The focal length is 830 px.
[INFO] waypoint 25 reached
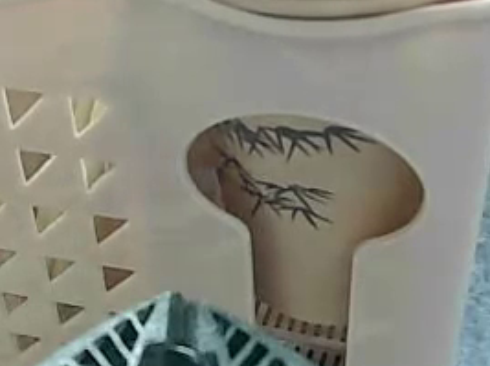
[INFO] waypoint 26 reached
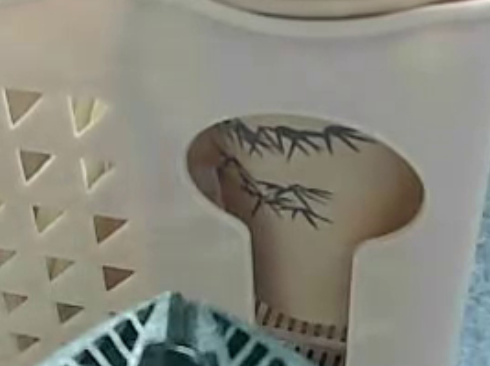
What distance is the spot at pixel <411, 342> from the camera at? 19.1cm
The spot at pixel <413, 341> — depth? 19.1cm
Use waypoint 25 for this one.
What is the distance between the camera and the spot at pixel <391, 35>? 14.2cm
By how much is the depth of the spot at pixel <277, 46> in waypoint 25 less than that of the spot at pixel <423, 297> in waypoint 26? 3.4cm
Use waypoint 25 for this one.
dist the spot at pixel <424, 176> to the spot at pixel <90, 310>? 9.6cm
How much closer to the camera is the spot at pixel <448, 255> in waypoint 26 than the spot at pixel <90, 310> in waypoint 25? 3.6cm
